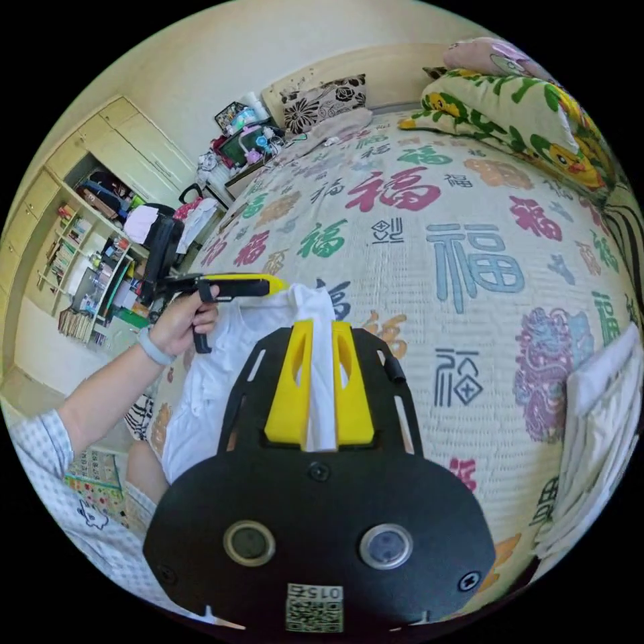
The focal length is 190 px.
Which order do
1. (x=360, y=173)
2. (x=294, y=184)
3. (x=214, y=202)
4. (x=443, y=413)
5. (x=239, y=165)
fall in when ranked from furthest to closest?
(x=239, y=165)
(x=214, y=202)
(x=294, y=184)
(x=360, y=173)
(x=443, y=413)

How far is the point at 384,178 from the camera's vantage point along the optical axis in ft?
1.296

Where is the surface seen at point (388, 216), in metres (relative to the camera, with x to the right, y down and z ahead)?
(0.130, -0.221, 0.328)

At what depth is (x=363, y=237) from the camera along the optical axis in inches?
13.07

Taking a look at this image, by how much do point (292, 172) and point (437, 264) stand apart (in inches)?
35.62

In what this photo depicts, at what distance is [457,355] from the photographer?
19.3 centimetres

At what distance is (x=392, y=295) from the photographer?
26.1 centimetres

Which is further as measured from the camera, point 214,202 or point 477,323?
point 214,202

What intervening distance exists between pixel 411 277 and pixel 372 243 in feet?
0.344

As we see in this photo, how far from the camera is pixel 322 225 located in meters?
0.403

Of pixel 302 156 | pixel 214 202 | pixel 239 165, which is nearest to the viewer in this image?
pixel 302 156

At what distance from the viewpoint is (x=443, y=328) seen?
212 mm

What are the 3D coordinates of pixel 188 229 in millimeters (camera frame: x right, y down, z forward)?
(-1008, -718, 1074)

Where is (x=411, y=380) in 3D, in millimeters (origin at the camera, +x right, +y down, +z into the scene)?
(105, 65, 207)

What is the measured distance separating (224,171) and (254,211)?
157.0cm

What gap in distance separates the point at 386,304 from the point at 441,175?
403mm

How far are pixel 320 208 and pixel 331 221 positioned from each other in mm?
83

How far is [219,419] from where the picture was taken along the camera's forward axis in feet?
1.045

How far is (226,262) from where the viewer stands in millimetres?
572

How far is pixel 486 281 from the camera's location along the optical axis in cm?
20.4

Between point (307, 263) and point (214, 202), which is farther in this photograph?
point (214, 202)

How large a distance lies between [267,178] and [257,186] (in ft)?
0.251

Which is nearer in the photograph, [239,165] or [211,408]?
[211,408]
